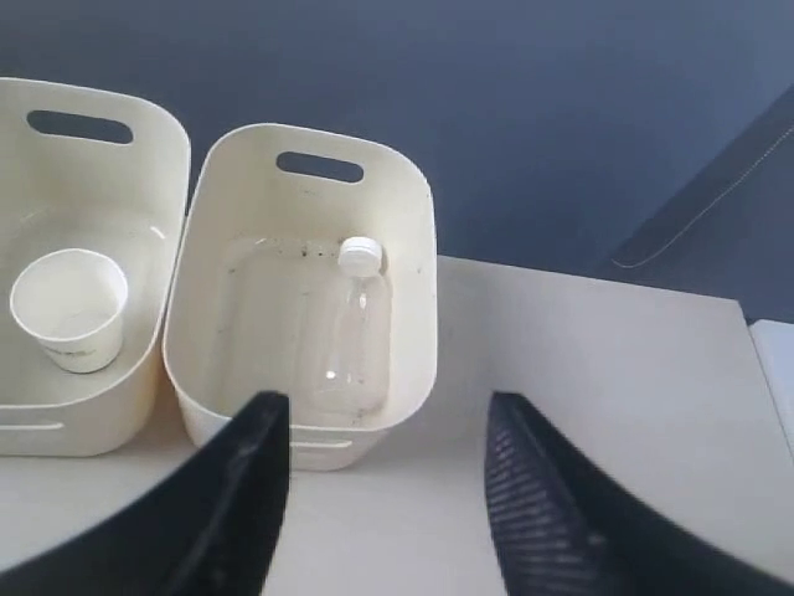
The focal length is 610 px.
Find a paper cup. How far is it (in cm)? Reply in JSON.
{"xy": [70, 294], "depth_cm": 49.3}
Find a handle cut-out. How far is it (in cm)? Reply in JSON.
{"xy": [47, 123], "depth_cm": 50.0}
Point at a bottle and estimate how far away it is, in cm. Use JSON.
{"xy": [343, 353], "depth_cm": 55.2}
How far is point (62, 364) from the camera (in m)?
0.48
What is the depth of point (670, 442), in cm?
59.5
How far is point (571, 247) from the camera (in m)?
1.13
